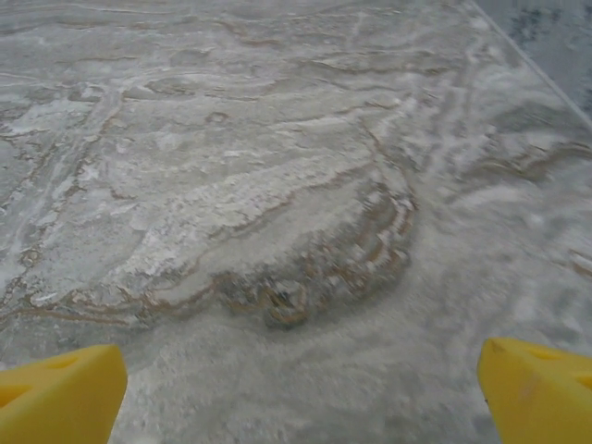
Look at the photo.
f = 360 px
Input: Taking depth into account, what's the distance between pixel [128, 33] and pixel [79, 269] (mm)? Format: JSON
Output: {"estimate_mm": 224}
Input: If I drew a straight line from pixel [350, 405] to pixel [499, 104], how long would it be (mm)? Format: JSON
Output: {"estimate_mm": 217}
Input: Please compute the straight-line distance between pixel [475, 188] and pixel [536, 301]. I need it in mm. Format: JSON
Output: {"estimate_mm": 69}
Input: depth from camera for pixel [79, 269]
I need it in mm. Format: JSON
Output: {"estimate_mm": 186}
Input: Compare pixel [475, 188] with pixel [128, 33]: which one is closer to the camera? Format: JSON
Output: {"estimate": "pixel [475, 188]"}
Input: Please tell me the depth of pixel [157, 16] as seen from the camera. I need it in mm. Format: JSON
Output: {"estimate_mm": 321}
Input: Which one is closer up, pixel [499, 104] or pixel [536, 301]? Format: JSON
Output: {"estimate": "pixel [536, 301]"}
